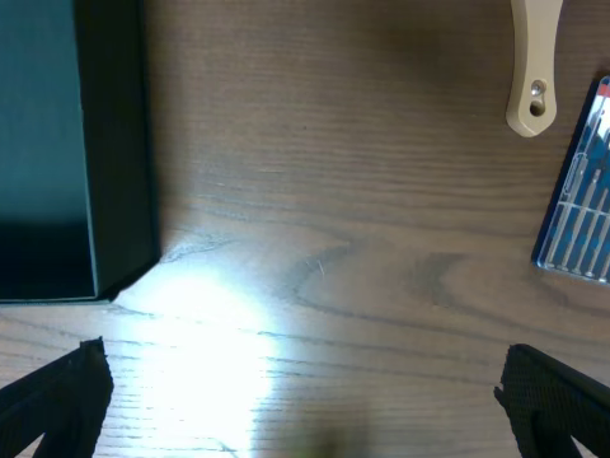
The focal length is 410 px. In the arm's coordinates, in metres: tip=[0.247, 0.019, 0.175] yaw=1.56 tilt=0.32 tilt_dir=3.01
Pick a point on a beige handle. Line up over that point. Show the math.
Beige handle: pixel (533, 62)
Going straight down, the gripper lands at: (292, 246)
Gap right in the image: about 0.147 m
Gap up in the image: about 0.119 m
Image right, in the arm's axes = (cos(yaw), sin(yaw)) = (cos(1.56), sin(1.56)) = (0.011, 1.000)
Image up, in the arm's axes = (-sin(yaw), cos(yaw)) = (-1.000, 0.011)
Move = gap right * image right + gap up * image up = 0.147 * (0.011, 1.000) + 0.119 * (-1.000, 0.011) = (-0.117, 0.148) m
New position = tip + move = (0.247, 0.019) + (-0.117, 0.148) = (0.130, 0.167) m
Length of the move = sqrt((-0.117)^2 + 0.148^2) = 0.189 m
Already lined up (within 0.02 m)? 0.189 >= 0.02, so no
